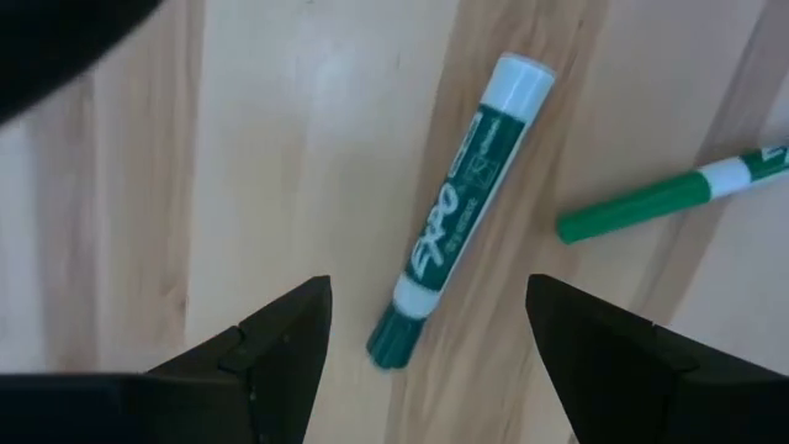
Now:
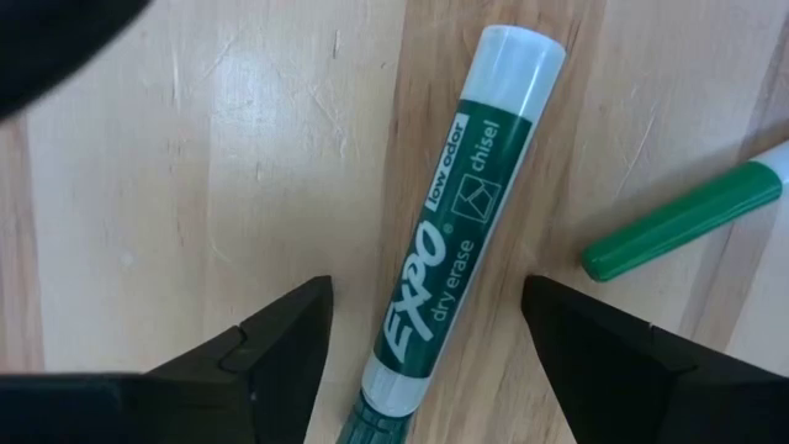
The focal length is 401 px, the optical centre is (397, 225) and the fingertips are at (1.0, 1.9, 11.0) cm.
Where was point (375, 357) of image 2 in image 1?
[404, 273]
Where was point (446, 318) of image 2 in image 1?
[454, 251]
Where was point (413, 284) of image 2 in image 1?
[434, 225]
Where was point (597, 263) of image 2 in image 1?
[567, 226]
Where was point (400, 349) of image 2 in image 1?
[420, 270]
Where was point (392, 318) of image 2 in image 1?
[418, 248]
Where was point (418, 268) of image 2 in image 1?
[438, 215]
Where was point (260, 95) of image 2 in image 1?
[345, 90]
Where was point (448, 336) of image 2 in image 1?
[454, 264]
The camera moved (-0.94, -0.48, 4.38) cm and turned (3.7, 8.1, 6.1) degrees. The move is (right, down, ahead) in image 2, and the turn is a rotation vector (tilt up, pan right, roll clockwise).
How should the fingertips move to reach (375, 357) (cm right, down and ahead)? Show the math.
In image 1: (404, 273)
Lens distortion: small
With the camera's turn undone = (404, 273) rotated by (-3.7, -8.1, -6.1) degrees = (353, 302)
Shift in y = 302 - 357 = -55 px
Pixels from centre = 302 - 225 = 77 px
Depth = (focal length · move down - pixels from centre · move ahead) / shift = (401 · (-0.48) - 77 · 4.38) / (-55) = (-192.48 - 337.26) / (-55) = -529.74 / (-55) = 9.6 cm
Right of the camera = (x - centre x) · depth / focal length = (375 - 397) · 9.6 / 401 = -0.5 cm
Down from the camera = (y - centre y) · depth / focal length = (357 - 225) · 9.6 / 401 = 3.2 cm
Offset = (right, down, depth) - fingertips = (-0.5, 3.2, 9.6) - (1.0, 1.9, 11.0) = (-1.5, 1.3, -1.4) cm
Would closing now pinch that exact spot? yes
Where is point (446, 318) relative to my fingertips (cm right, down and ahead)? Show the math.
In image 1: (454, 251)
Lens distortion: small
With the camera's turn undone = (454, 251) rotated by (-3.7, -8.1, -6.1) degrees = (401, 274)
Shift in x = 401 - 446 = -45 px
Pixels from centre = 401 - 397 = 4 px
Depth = (focal length · move right - pixels from centre · move ahead) / shift = (401 · (-0.94) - 4 · 4.38) / (-45) = (-376.94 - 17.52) / (-45) = -394.46 / (-45) = 8.8 cm
Right of the camera = (x - centre x) · depth / focal length = (446 - 397) · 8.8 / 401 = 1.1 cm
Down from the camera = (y - centre y) · depth / focal length = (318 - 225) · 8.8 / 401 = 2.0 cm
Offset = (right, down, depth) - fingertips = (1.1, 2.0, 8.8) - (1.0, 1.9, 11.0) = (0.1, 0.1, -2.2) cm
Would closing now pinch that exact spot? yes
